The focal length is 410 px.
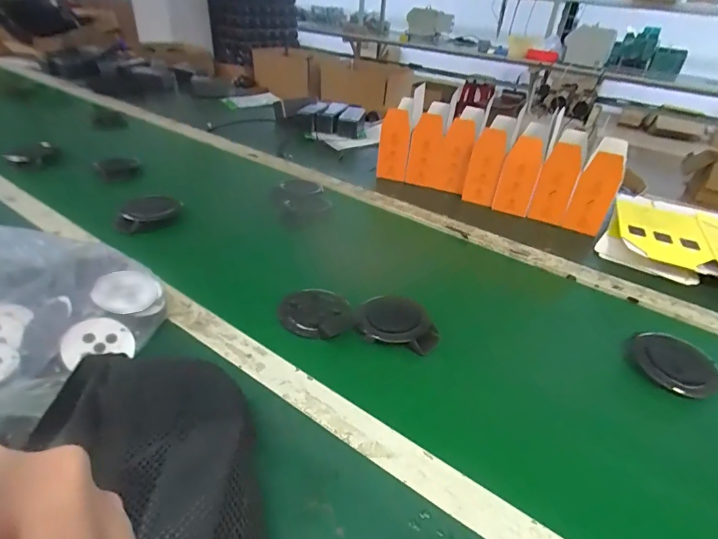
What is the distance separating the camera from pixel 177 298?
49.8 centimetres

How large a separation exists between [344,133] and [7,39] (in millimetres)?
1432

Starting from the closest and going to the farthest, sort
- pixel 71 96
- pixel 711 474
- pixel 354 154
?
1. pixel 711 474
2. pixel 354 154
3. pixel 71 96

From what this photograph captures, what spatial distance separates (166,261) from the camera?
0.83 m

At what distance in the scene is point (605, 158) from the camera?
0.65 m

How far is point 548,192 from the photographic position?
0.72m

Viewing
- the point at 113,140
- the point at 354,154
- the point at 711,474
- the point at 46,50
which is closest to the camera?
the point at 711,474

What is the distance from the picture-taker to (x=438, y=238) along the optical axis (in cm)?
72.1

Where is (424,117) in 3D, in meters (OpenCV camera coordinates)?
(0.126, -0.292, 0.781)

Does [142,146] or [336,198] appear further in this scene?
[142,146]

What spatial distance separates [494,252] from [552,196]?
16.3 cm

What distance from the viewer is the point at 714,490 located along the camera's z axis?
0.46m

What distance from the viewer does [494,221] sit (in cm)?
81.4

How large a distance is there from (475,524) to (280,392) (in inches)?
8.04

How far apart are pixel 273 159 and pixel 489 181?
47.1 centimetres

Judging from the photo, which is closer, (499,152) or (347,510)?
(347,510)

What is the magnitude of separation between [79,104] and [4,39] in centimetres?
66.3

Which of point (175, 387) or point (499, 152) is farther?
point (499, 152)

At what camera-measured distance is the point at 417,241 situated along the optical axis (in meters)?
0.74

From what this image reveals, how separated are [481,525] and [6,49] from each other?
2.14 metres

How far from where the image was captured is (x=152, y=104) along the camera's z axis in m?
1.25

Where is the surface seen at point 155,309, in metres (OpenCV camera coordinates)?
(-0.228, 0.044, 0.455)

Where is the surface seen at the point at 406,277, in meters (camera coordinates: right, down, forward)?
(0.087, 0.015, 0.753)
